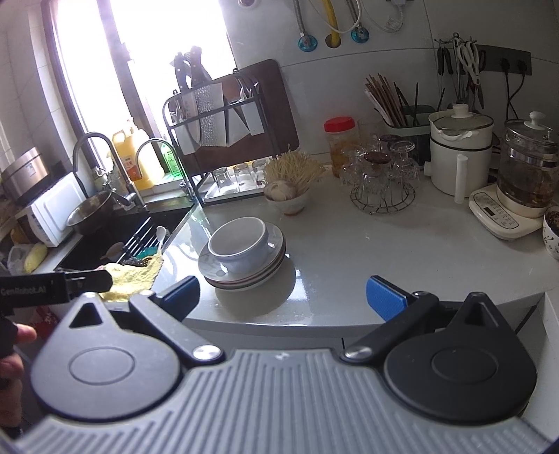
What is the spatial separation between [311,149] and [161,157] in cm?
72.9

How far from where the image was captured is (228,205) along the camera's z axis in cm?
78.9

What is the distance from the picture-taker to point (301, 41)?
2.034ft

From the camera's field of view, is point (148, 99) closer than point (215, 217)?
No

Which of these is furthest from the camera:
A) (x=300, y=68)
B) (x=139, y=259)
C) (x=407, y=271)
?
(x=139, y=259)

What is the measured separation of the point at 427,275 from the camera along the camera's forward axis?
0.387 metres

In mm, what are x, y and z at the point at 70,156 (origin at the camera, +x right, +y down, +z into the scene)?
(-1169, -327, 1027)

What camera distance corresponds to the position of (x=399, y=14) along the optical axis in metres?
0.508

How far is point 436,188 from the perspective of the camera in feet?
1.908

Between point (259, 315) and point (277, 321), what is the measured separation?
0.123 ft

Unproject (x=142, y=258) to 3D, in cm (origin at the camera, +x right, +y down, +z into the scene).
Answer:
(-50.1, 15.0, 80.8)

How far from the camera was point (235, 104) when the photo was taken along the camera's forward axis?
0.630 metres

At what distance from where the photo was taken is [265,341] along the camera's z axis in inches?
16.57

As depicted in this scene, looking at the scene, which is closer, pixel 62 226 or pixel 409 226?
pixel 409 226

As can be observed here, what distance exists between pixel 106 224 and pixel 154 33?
0.910m

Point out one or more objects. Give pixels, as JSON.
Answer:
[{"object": "white bowl", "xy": [240, 246]}]

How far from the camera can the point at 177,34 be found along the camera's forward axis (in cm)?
72.4

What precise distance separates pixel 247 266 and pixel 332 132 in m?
0.453
